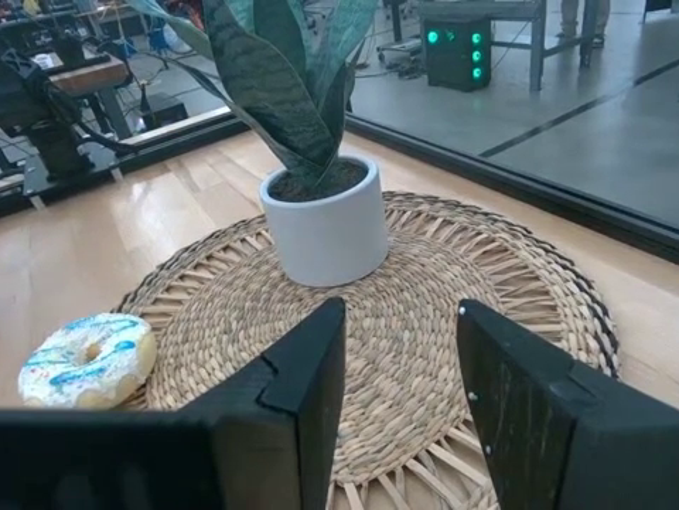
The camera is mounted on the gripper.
### From fingertips to the cream-white donut at pixel (86,369), what's the distance? Report lengths in millimeters. Answer in JSON.
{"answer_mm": 264}

### What's the approach distance from the fingertips to the white pot at pixel (328,231)? Report lengths in millimeters. Answer in JSON.
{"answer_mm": 227}

### Would the gripper have to move left or right to meet the white pot at pixel (328,231)? Answer in JSON.
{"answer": "left"}

